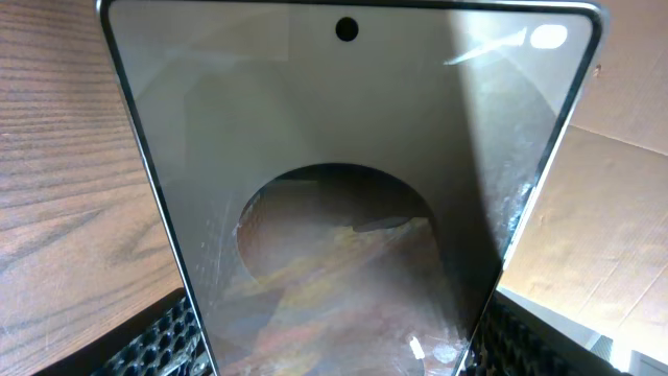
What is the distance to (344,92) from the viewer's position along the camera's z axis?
0.061m

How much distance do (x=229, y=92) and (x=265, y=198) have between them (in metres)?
0.023

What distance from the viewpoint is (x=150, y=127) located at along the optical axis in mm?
63

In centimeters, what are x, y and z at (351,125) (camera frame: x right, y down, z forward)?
(0.3, -1.2, 6.4)

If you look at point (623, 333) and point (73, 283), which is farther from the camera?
point (623, 333)

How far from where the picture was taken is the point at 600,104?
2.244 feet

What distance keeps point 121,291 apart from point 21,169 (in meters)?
0.132

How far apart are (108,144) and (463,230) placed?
211 millimetres

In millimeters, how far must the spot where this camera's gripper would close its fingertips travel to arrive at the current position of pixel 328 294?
11

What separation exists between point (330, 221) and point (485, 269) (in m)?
0.037

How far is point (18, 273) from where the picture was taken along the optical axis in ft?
0.606

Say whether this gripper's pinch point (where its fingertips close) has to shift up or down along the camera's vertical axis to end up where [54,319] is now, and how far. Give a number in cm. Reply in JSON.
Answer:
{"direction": "down", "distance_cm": 5.1}

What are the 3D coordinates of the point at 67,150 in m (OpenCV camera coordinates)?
(-0.145, -0.020, 0.181)

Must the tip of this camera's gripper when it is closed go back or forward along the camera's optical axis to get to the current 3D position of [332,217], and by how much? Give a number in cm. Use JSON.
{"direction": "back", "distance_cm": 2.0}

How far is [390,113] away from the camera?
62 millimetres

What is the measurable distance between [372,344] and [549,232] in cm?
83.2

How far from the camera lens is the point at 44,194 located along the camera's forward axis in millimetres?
180

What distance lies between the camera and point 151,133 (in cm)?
6.4

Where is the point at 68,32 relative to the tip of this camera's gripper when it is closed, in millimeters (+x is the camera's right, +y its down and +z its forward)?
(-126, -108, 64)

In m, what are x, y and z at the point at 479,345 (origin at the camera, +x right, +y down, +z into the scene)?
(0.037, 0.040, 0.086)

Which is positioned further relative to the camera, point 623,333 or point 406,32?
point 623,333

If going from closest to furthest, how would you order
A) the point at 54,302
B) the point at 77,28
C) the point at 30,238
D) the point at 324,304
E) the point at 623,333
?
the point at 324,304 → the point at 77,28 → the point at 30,238 → the point at 54,302 → the point at 623,333

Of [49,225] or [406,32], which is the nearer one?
[406,32]

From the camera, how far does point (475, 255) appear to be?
0.076 metres

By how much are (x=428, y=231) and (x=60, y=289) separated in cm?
24.4

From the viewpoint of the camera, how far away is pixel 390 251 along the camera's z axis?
0.258ft

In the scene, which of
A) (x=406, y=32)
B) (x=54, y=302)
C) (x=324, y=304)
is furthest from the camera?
(x=54, y=302)
